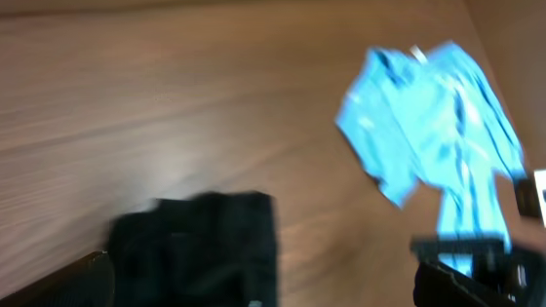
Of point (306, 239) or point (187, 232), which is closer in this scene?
point (187, 232)

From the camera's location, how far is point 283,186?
488 mm

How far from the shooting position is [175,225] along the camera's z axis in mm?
368

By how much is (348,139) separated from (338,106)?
62mm

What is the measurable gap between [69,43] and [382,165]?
1.703ft

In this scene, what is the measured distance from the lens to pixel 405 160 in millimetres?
600

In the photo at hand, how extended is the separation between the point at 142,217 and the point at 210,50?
268 millimetres

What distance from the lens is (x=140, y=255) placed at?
335 mm

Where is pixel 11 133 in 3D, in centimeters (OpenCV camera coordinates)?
(-30.4, -2.4, 35.8)

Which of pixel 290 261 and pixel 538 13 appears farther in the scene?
pixel 538 13

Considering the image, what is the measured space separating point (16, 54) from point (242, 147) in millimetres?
305

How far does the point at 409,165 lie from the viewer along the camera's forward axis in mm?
602

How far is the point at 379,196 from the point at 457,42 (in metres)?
0.463

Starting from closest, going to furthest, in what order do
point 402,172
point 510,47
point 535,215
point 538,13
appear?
1. point 535,215
2. point 402,172
3. point 538,13
4. point 510,47

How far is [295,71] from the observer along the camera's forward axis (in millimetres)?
543

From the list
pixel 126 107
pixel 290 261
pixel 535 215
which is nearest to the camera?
pixel 535 215

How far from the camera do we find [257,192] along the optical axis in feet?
1.522

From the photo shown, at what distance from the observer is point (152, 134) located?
424mm

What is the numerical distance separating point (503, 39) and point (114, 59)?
2.766ft

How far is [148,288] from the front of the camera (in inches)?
12.73

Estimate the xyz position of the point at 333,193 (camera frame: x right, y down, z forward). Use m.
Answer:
(0.100, 0.066, 0.523)

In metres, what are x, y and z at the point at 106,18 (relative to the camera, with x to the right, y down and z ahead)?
(-0.229, -0.187, 0.432)

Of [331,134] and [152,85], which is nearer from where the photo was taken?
[152,85]
